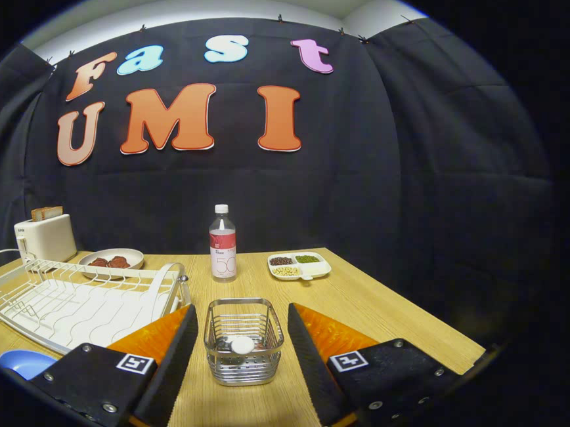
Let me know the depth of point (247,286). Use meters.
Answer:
The camera sees point (247,286) at a depth of 0.421 meters.
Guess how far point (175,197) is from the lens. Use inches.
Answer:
Measured from the camera, point (175,197) is 25.0 inches away.
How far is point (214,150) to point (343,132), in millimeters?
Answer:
Point (214,150) and point (343,132) sit about 474 millimeters from each other.
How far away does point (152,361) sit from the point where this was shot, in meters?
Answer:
Relative to the camera, point (152,361) sits at a depth of 0.057 meters.
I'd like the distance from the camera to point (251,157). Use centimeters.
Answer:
The distance from the camera to point (251,157) is 67.7 centimeters.
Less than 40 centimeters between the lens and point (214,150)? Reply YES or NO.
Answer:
NO.
